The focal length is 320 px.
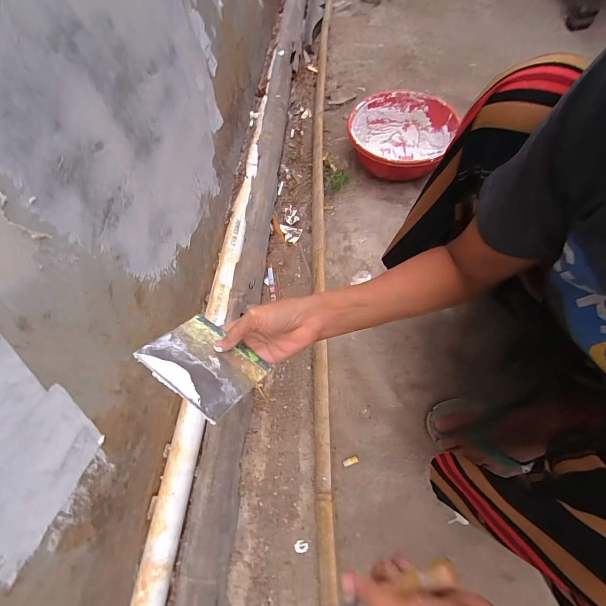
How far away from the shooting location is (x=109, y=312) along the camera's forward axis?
1.329 feet

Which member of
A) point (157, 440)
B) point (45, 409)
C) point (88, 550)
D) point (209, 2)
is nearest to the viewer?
point (45, 409)

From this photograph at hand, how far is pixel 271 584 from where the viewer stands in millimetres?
489

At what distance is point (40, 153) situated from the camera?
30.8 centimetres

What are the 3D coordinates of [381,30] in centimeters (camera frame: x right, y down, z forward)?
(28.0, -96.8, 114.3)

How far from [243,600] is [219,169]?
0.77 meters

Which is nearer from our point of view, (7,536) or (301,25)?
(7,536)

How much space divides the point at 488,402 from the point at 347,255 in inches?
15.51

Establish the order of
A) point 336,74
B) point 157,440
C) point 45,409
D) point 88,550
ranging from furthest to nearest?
1. point 336,74
2. point 157,440
3. point 88,550
4. point 45,409

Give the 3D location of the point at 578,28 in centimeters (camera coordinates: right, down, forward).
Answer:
(86.8, -86.4, 101.3)

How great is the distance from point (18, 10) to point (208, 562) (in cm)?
68.7

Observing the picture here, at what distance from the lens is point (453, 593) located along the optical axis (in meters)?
0.27

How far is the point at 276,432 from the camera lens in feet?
1.90

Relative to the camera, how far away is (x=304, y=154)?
0.88m

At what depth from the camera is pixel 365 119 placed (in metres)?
0.85

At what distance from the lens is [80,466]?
37.2 cm

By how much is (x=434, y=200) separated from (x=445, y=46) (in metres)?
0.98

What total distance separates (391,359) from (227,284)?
1.187ft

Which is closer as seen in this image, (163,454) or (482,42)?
(163,454)

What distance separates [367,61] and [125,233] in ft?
3.46

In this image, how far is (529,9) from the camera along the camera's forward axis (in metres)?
1.10

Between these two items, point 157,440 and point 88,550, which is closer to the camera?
point 88,550

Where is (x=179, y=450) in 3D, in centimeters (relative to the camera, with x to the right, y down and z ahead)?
(-20.1, 24.1, 52.5)
